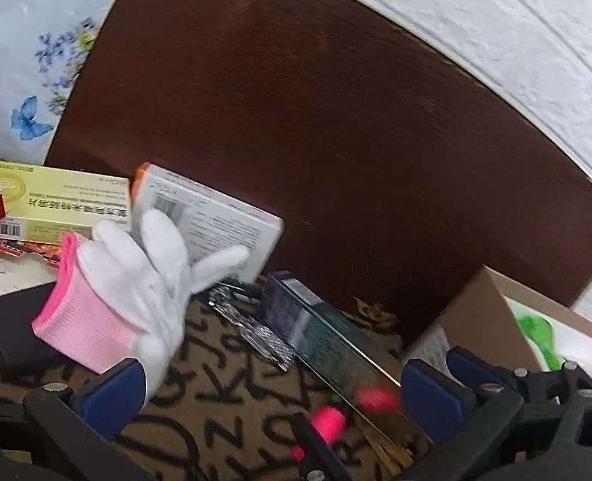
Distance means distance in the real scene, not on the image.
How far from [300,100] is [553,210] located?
0.231 m

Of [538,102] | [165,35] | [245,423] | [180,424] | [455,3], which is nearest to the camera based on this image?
[180,424]

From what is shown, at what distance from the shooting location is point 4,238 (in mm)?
233

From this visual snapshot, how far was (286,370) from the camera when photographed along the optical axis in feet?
0.956

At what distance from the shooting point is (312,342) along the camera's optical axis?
0.943ft

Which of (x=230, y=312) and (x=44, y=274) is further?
(x=230, y=312)

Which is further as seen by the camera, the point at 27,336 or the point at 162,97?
the point at 162,97

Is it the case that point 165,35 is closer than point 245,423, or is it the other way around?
point 245,423

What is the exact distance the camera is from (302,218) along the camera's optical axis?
33.2 centimetres

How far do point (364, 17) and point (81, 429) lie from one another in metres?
0.280

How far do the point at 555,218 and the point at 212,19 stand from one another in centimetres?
31.4

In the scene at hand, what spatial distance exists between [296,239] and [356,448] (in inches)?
6.30

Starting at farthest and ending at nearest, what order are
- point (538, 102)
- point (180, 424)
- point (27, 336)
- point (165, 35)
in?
1. point (538, 102)
2. point (165, 35)
3. point (180, 424)
4. point (27, 336)

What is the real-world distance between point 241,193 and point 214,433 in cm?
17.0

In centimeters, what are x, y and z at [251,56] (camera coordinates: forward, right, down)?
(27.5, -2.8, -12.2)

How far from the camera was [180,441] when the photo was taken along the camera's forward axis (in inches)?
8.33

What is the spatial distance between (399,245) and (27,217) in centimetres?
27.0

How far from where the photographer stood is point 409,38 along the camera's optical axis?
27.2cm

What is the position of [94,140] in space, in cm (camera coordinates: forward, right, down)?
(29.6, -14.6, -7.4)

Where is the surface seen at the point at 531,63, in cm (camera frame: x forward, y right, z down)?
(31.5, 19.9, -14.9)

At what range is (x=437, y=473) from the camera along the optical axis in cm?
6.4

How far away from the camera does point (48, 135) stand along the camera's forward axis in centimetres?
28.8

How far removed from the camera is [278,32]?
26.8 centimetres
